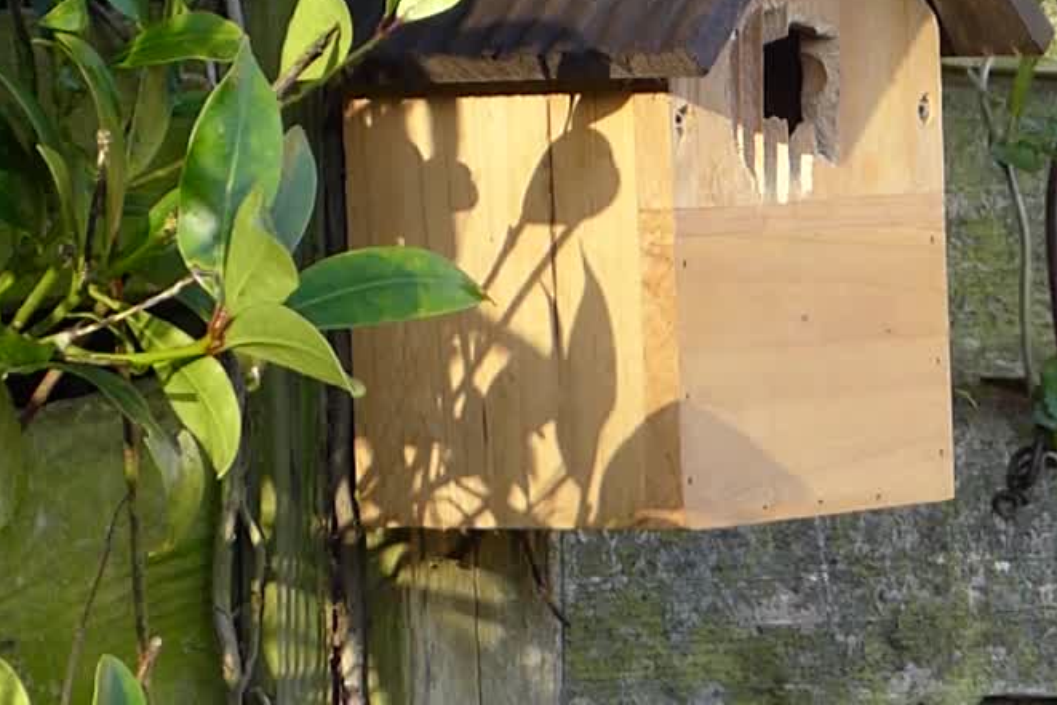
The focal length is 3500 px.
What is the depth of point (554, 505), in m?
1.117
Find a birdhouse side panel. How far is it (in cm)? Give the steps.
Pixel: (534, 328)
Edges: (501, 99), (530, 525)
Size in the image = √((530 − 501)² + (525 − 99)²) = 427 px
Real size ≈ 13.7 cm
Distance = focal length × real size ÷ size in the image = 3500 × 13.7 ÷ 427 = 112.3 cm
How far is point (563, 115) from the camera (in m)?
1.120
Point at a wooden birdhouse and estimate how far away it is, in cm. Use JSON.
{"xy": [677, 130], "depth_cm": 110.6}
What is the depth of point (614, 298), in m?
1.111
